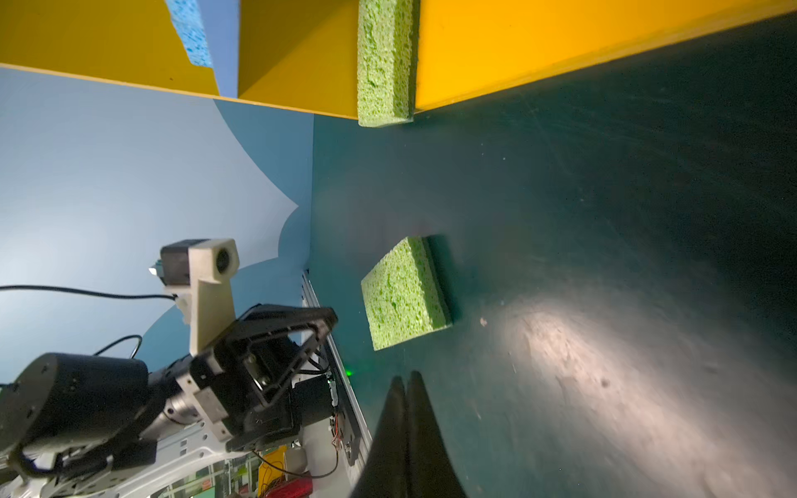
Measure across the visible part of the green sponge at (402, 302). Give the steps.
Real size ≈ 7.0 cm
Opposite edges: (387, 254), (413, 337)
Size in pixels = √((413 − 387)² + (337 − 254)²) = 87 px
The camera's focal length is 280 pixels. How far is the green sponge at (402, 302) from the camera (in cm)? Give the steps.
Depth = focal length × real size / size in pixels = 280 × 7.0 / 87 = 22.5 cm
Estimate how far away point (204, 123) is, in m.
0.520
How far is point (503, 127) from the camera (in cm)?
16.4
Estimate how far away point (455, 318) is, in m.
0.209
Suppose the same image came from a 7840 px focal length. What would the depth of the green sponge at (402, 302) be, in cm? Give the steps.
Depth = focal length × real size / size in pixels = 7840 × 7.0 / 87 = 630.8 cm
